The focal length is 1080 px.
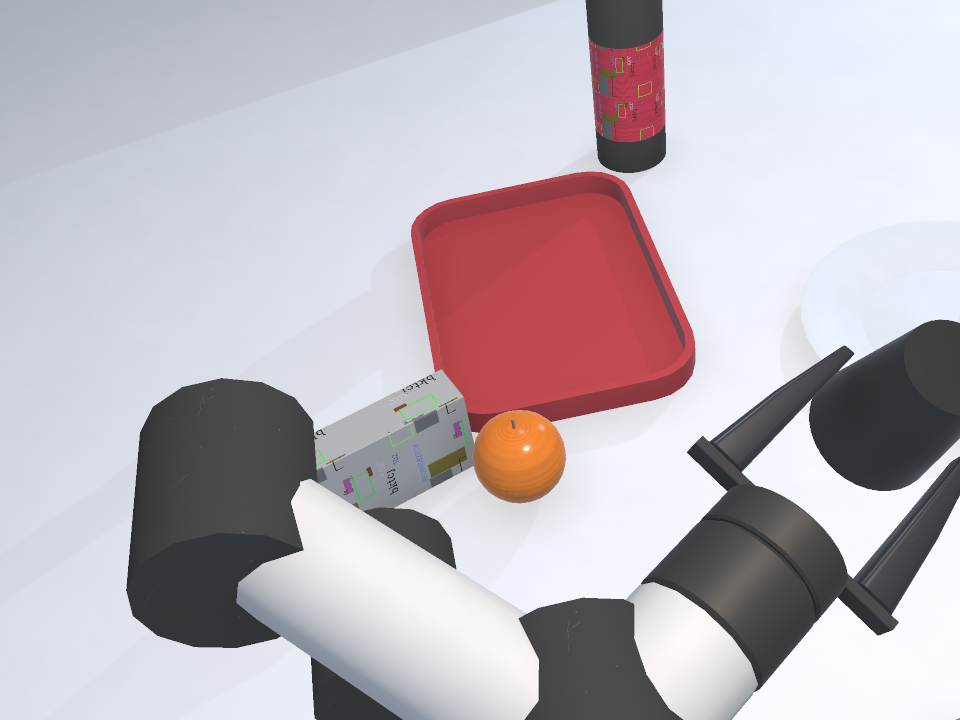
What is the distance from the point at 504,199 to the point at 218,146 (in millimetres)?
410

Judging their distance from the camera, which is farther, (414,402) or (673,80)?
(673,80)

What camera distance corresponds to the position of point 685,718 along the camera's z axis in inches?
17.77

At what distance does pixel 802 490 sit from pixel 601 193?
43.2 centimetres

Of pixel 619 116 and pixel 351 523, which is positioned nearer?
pixel 351 523

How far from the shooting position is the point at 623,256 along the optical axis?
3.527ft

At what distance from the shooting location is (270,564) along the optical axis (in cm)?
48.6

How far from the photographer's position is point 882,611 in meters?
0.51

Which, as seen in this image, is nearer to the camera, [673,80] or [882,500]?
[882,500]

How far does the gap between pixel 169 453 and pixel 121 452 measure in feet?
1.68

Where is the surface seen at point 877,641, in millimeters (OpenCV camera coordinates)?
(277, 196, 750)

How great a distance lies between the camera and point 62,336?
1.12 meters

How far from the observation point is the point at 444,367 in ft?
3.28

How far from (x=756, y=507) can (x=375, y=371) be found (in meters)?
0.56

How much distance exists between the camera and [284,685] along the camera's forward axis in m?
0.79

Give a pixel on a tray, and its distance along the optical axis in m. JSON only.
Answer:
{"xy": [550, 300], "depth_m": 1.044}

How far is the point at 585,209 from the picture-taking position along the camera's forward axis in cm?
113.8

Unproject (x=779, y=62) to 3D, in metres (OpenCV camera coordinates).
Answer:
(0.359, -0.357, 1.292)
